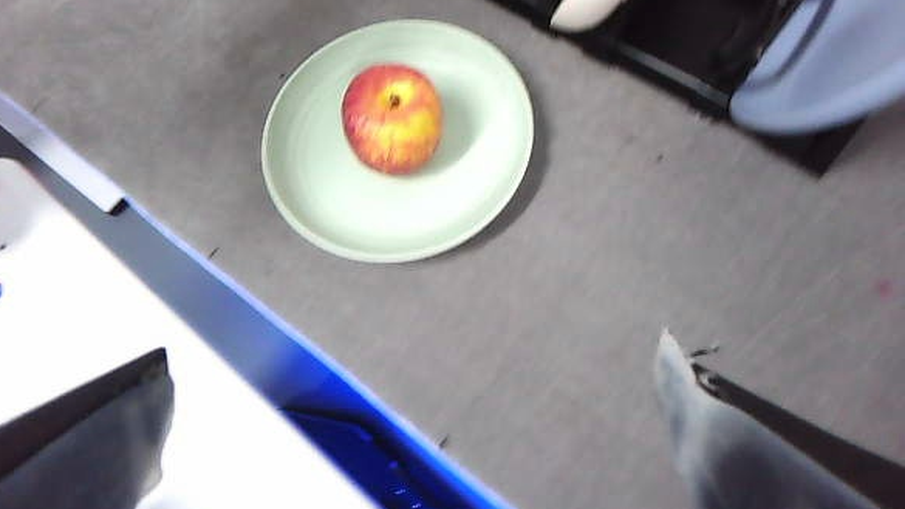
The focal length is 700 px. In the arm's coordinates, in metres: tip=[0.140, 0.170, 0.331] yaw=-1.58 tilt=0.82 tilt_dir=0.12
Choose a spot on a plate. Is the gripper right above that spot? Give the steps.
Plate: at (457, 158)
Where the gripper would land: (482, 501)
Gap right in the image ≈ -0.013 m
Gap up in the image ≈ 0.234 m
Image right, in the arm's axes = (cos(yaw), sin(yaw)) = (cos(-1.58), sin(-1.58)) = (-0.009, -1.000)
Image up, in the arm's axes = (-sin(yaw), cos(yaw)) = (1.000, -0.009)
Move = gap right × image right + gap up × image up = -0.013 × (-0.009, -1.000) + 0.234 × (1.000, -0.009) = (0.234, 0.011) m
Goal = tip + move = (0.140, 0.170) + (0.234, 0.011) = (0.374, 0.181) m
Length of the move = √(0.234² + 0.011²) = 0.234 m
Lined up (within 0.02 m)? 0.234 ≥ 0.02, so no
